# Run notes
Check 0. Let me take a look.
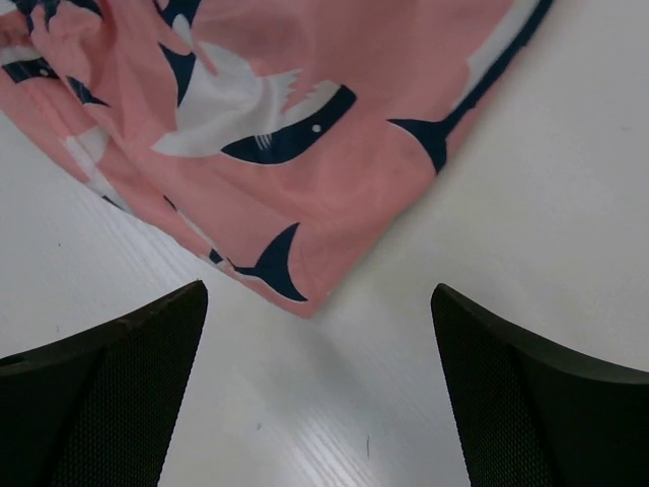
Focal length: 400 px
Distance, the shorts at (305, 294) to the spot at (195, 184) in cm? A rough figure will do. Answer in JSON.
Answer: {"estimate_cm": 9}
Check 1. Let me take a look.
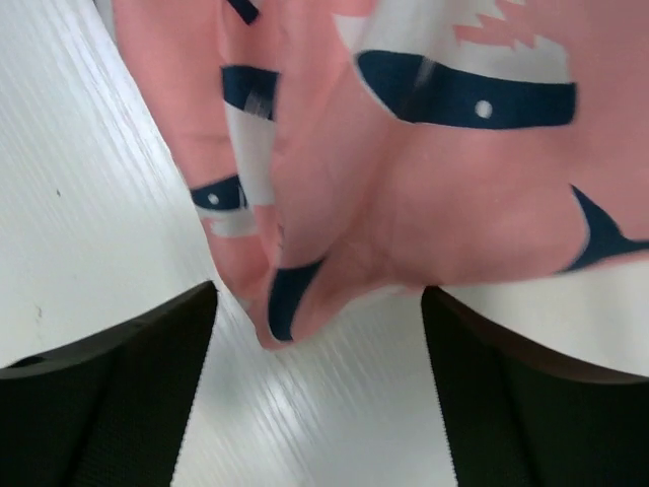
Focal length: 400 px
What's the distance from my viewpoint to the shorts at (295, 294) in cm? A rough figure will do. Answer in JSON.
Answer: {"estimate_cm": 15}
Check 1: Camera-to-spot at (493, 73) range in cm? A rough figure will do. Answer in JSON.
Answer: {"estimate_cm": 14}
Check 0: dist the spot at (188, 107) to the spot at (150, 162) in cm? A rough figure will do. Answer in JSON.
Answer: {"estimate_cm": 4}
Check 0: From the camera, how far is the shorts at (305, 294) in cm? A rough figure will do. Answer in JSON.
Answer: {"estimate_cm": 24}
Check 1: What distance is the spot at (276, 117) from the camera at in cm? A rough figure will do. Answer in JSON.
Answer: {"estimate_cm": 14}
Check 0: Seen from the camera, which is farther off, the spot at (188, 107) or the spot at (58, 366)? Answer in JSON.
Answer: {"estimate": "spot at (188, 107)"}
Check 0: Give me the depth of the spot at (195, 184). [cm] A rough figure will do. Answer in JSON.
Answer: {"estimate_cm": 24}
